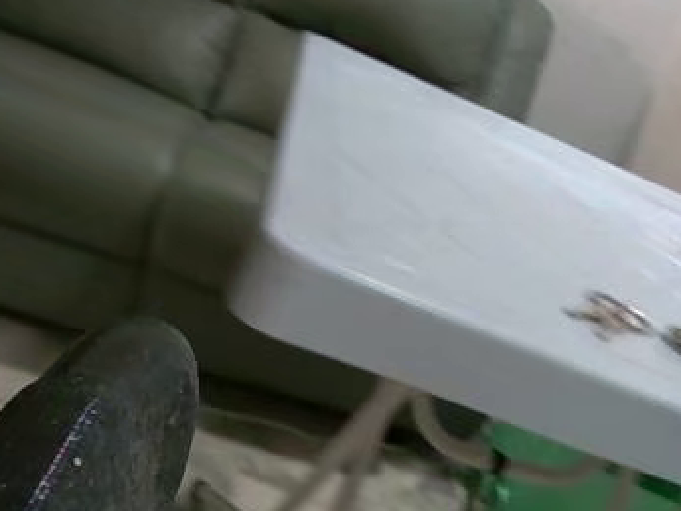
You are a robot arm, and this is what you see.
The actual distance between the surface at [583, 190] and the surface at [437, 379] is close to 48.6 centimetres.
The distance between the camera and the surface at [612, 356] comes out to 41.2 centimetres.
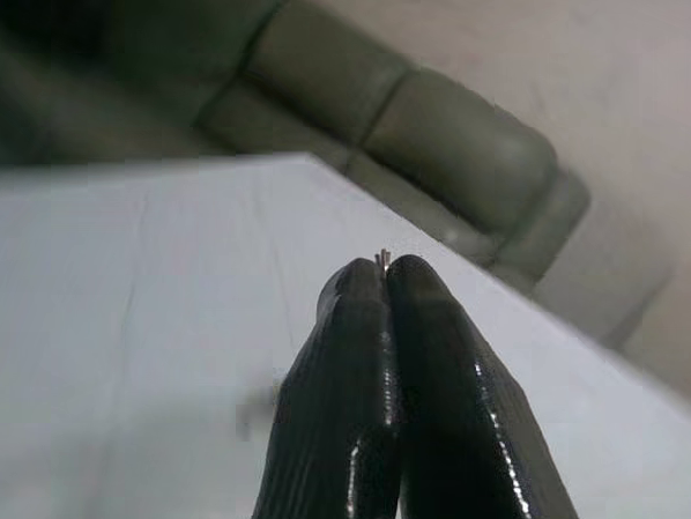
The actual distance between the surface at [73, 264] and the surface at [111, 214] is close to 7.4 centimetres.
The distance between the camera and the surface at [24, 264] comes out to 26.2 centimetres.
